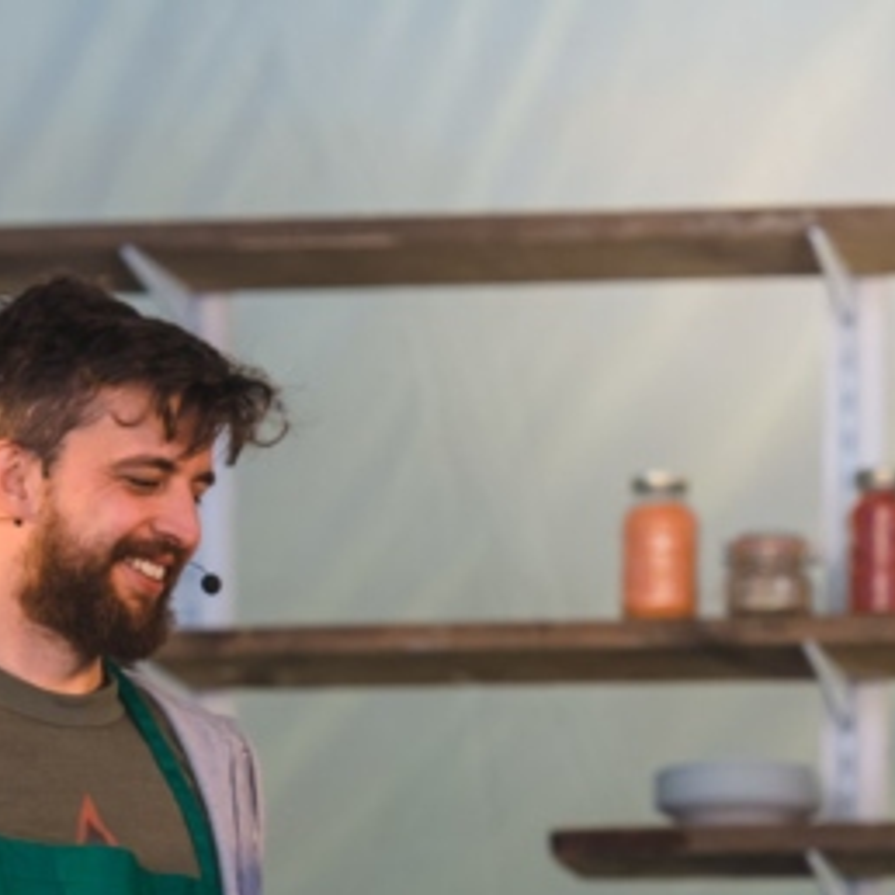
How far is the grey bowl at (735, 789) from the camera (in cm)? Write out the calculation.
Edge pixels: (652, 792), (819, 792)
Physical size ~ 21.5 cm
Size in the image = 819 - 652 = 167 px
Focal length ~ 7350 px
Distance = focal length * physical size / size in the image = 7350 * 21.5 / 167 = 946.3 cm
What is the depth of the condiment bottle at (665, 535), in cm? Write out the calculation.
Edge pixels: (659, 469), (656, 619)
Physical size ~ 19.9 cm
Size in the image = sqrt((659 - 656)**2 + (619 - 469)**2) = 150 px
Distance = focal length * physical size / size in the image = 7350 * 19.9 / 150 = 975.1 cm
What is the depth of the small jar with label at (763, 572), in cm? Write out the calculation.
Edge pixels: (726, 569), (811, 569)
Physical size ~ 11.2 cm
Size in the image = 811 - 726 = 85 px
Distance = focal length * physical size / size in the image = 7350 * 11.2 / 85 = 968.5 cm
